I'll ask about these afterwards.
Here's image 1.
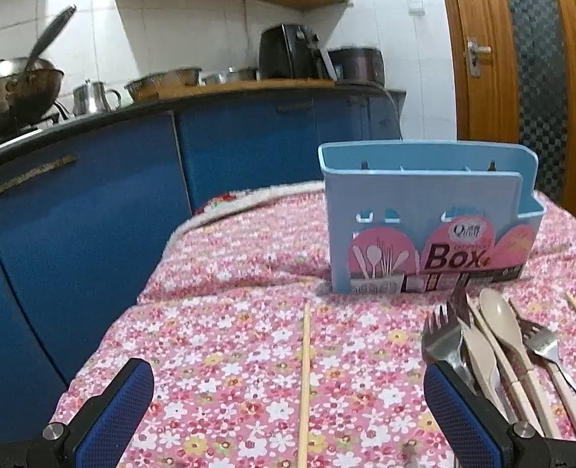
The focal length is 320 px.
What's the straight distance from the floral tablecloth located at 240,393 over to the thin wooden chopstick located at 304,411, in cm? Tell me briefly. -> 4.1 centimetres or so.
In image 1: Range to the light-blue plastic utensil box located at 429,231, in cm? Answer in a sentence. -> It's 21.3 centimetres away.
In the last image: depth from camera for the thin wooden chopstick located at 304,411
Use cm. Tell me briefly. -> Somewhere near 14.9 centimetres.
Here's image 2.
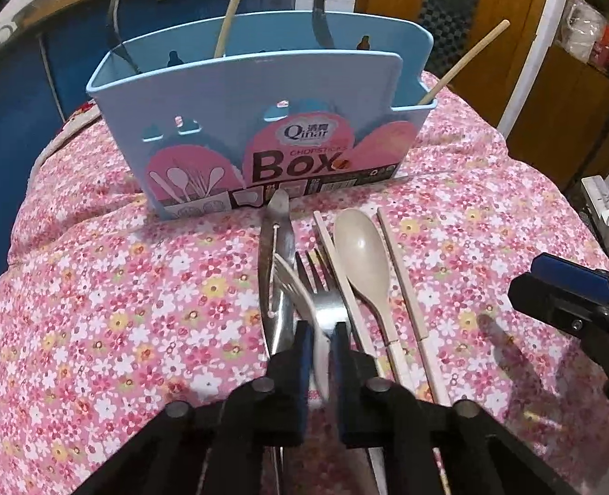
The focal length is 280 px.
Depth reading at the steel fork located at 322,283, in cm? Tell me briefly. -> Maybe 14.6 centimetres.
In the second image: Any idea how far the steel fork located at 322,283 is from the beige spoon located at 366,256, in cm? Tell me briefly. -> roughly 2.7 centimetres
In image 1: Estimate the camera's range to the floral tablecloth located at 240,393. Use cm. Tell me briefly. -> Roughly 16.8 centimetres from the viewpoint.
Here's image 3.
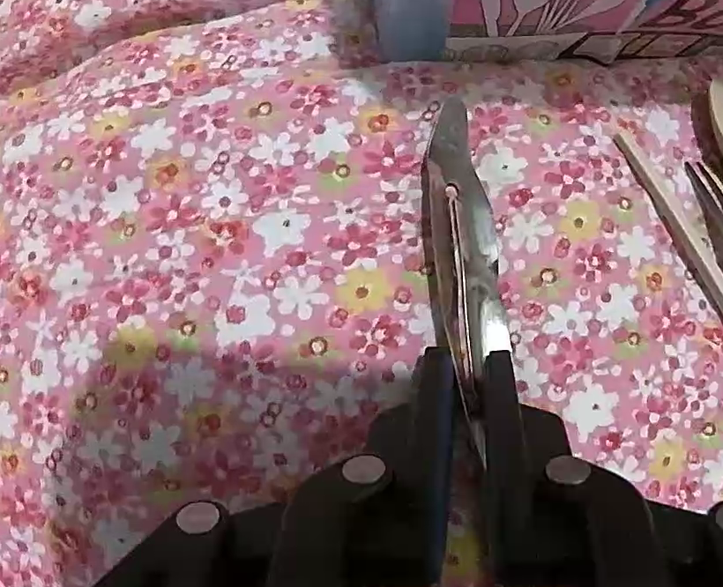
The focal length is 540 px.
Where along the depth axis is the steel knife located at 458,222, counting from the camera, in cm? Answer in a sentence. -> The camera is 13.1 centimetres from the steel knife located at 458,222.
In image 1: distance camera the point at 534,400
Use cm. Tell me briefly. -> Depth: 11.7 centimetres.
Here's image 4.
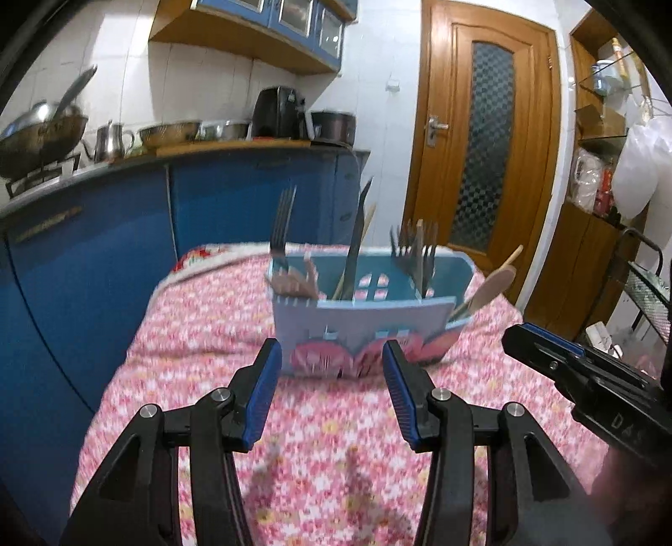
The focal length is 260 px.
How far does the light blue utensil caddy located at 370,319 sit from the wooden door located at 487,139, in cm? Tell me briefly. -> Best guess: 144.7 centimetres.
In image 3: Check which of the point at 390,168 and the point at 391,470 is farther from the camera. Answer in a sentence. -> My answer is the point at 390,168.
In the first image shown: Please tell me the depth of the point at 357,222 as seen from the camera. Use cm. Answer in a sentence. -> I'd estimate 22.0 centimetres.
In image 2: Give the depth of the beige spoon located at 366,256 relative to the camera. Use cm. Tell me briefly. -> Depth: 14.5 centimetres.
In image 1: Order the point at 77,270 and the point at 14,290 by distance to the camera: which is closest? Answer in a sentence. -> The point at 14,290 is closer to the camera.
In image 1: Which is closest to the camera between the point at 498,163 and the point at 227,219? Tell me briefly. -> Should be the point at 498,163.
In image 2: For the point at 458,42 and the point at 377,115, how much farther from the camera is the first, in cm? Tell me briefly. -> Around 79.3 centimetres deeper.
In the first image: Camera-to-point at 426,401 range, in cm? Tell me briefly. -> 9.9 centimetres from the camera.
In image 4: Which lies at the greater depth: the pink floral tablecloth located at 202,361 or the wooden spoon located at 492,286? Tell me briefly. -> The pink floral tablecloth.
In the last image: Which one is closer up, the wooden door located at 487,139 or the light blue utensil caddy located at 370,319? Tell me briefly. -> The light blue utensil caddy, it seems.
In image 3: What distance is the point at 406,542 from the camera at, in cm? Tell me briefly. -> Approximately 7.4 centimetres.
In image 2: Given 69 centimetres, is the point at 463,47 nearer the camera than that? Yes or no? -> no
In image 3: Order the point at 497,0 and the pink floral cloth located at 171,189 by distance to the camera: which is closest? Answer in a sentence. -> The point at 497,0 is closer.
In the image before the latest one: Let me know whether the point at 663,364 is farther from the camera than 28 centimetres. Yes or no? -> no
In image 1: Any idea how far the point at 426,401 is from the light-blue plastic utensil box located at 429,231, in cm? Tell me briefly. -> 14.0 centimetres
